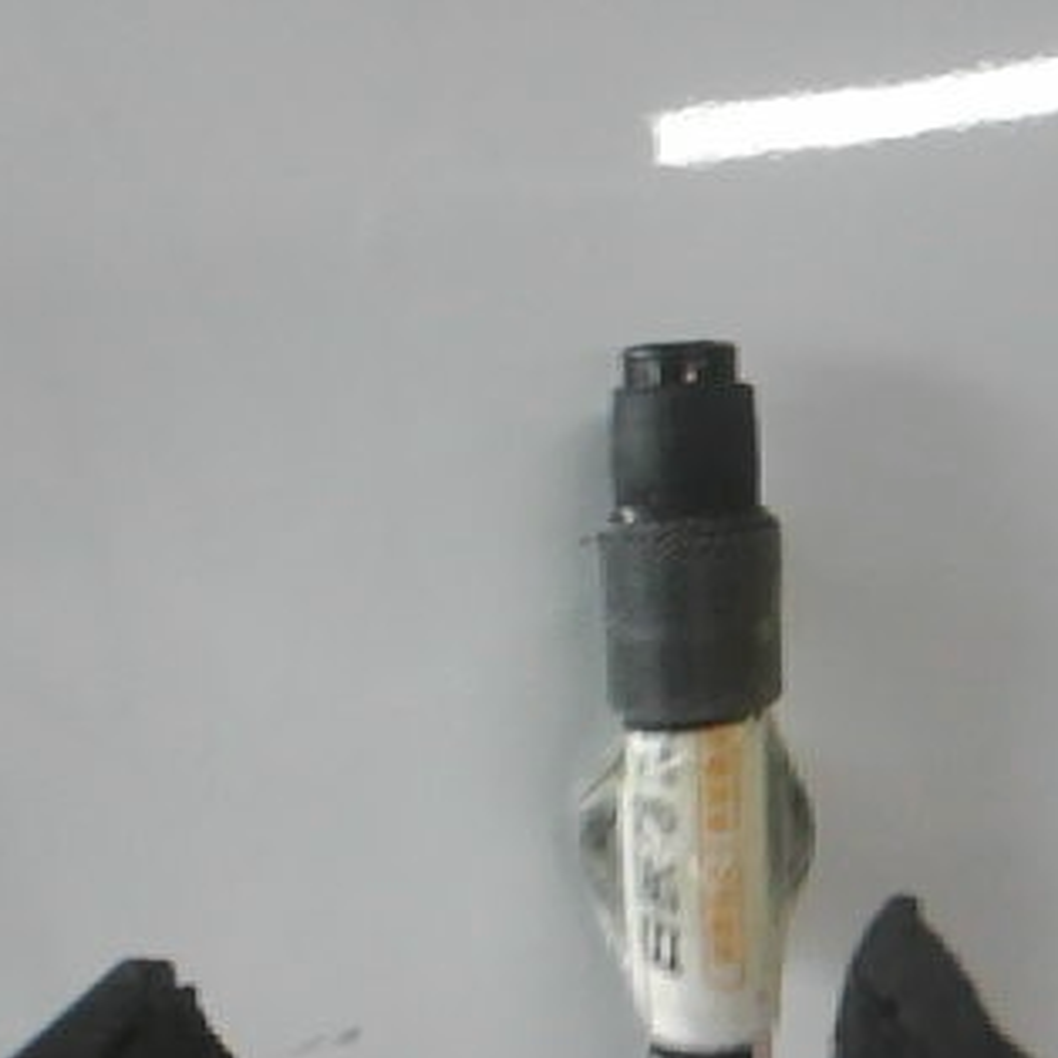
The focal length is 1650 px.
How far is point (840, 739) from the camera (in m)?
0.208
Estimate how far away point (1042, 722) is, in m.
0.207
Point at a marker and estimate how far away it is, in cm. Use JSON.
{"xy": [695, 827], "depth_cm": 18.8}
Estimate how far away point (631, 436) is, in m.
0.177
